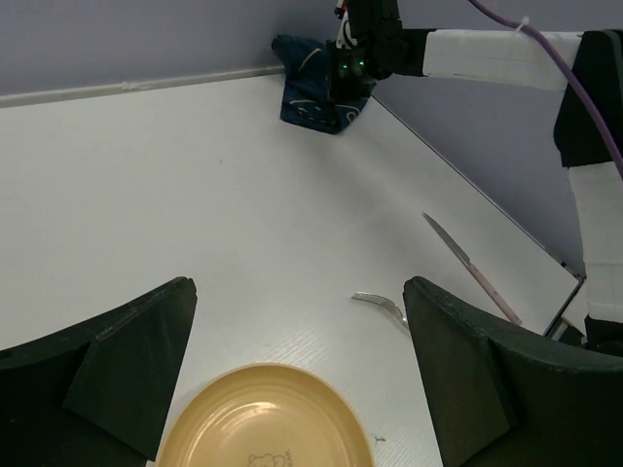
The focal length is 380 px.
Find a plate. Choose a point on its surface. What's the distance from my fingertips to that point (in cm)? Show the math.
Where the fingertips would meet: at (299, 280), depth ≈ 14.9 cm
Plate: at (263, 415), depth ≈ 37.9 cm
Forward = object depth - fingertip depth = 37.9 - 14.9 = 23.0 cm
Right of the fingertips ≈ -4.5 cm
Down from the fingertips ≈ 16.1 cm
Straight-line distance = √(forward² + right² + down²) = √(23.0² + (-4.5)² + 16.1²) = 28.4 cm
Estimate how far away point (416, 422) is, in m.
0.431
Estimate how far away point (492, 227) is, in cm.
71.3
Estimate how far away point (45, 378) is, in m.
0.068
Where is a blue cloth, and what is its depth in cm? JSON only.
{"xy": [306, 106], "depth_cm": 72.6}
